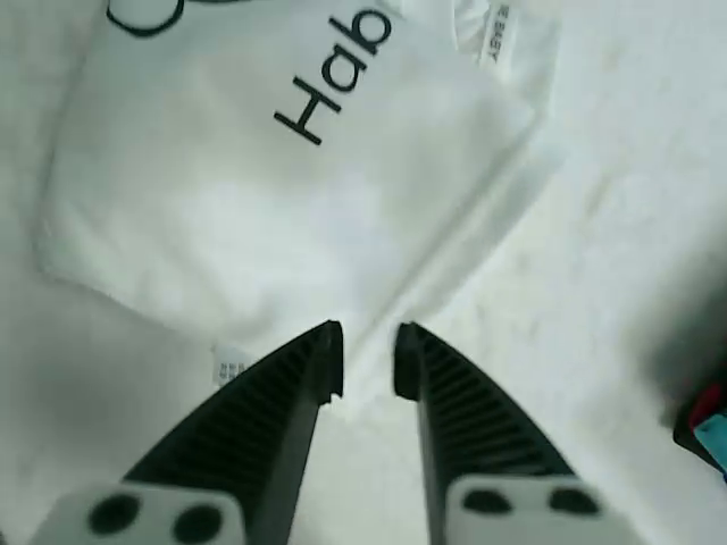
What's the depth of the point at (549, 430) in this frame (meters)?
0.237

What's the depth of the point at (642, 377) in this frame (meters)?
0.230

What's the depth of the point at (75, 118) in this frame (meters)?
0.207

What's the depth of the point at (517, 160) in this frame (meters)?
0.207

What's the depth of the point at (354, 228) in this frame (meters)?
0.213

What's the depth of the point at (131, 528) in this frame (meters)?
0.069

